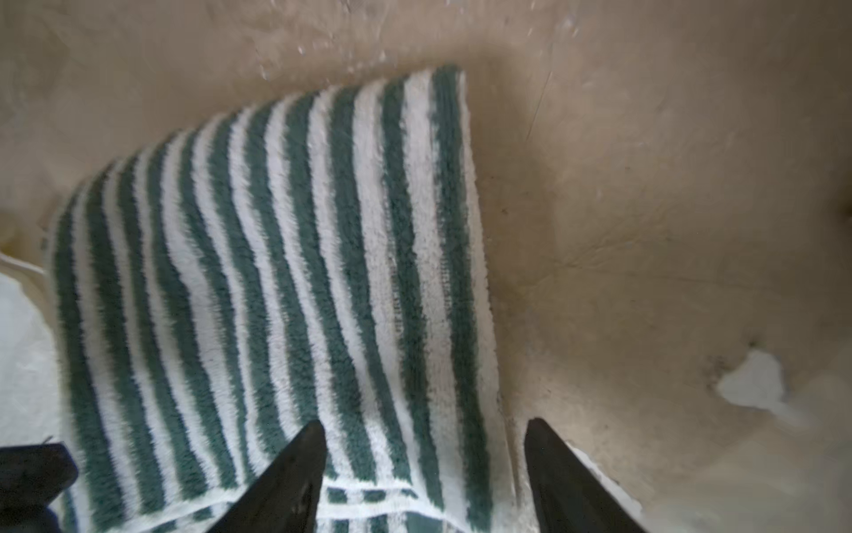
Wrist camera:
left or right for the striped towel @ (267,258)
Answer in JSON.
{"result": "left"}
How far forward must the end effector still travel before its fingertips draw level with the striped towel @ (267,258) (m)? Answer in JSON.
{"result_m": 0.037}
